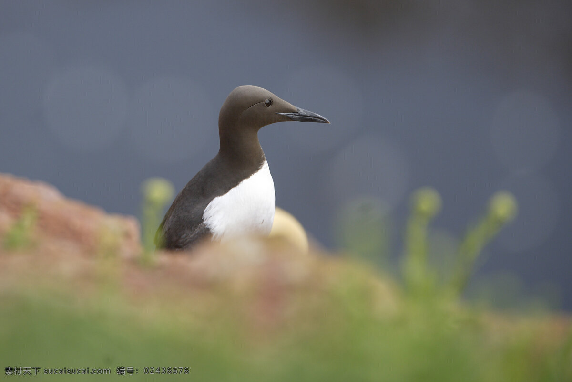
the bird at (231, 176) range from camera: 80.1cm
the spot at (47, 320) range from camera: 47.5cm
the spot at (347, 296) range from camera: 47.1cm
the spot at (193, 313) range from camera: 49.2cm
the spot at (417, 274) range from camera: 49.3cm
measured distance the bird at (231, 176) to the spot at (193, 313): 32.1cm
